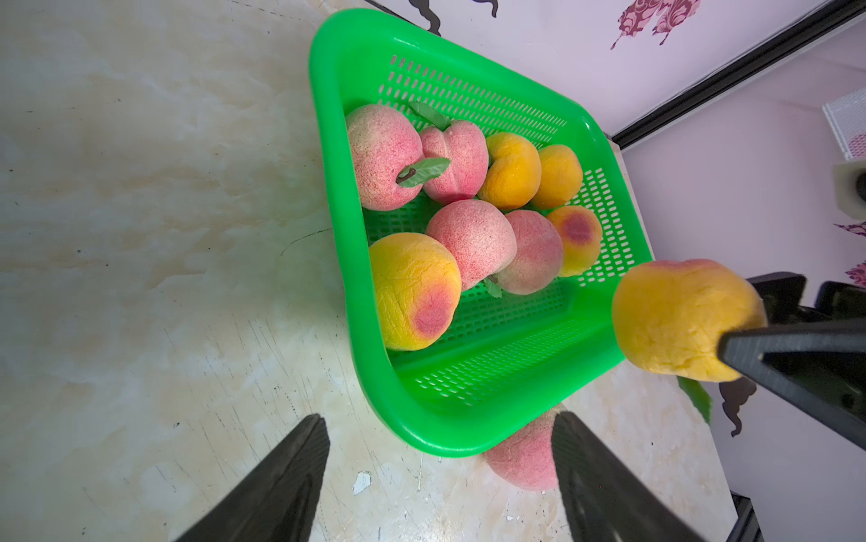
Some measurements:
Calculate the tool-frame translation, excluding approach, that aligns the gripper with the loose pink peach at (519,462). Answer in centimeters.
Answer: 6.3 to the right, then 14.0 down
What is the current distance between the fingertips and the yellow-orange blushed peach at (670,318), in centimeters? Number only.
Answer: 15.6
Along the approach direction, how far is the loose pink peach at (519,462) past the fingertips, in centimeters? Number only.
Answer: 7.6
